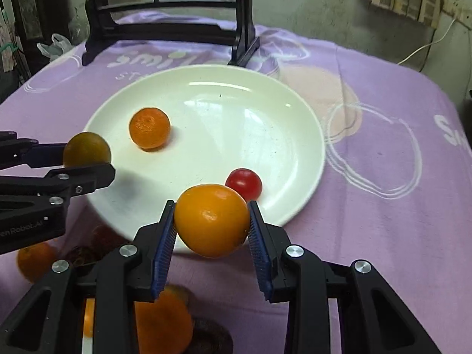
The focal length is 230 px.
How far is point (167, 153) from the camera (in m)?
0.245
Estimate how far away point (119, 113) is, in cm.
27.6
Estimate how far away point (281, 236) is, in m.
0.087
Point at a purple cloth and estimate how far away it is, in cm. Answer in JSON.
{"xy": [400, 198], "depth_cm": 18.0}
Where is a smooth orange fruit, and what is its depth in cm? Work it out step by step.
Location: (210, 214)
Endpoints: (174, 221), (249, 221)
Size in the image = 249 − 174 = 75 px
Real size ≈ 3.5 cm
Depth = focal length × real size ÷ size in the image = 230 × 3.5 ÷ 75 = 10.7 cm
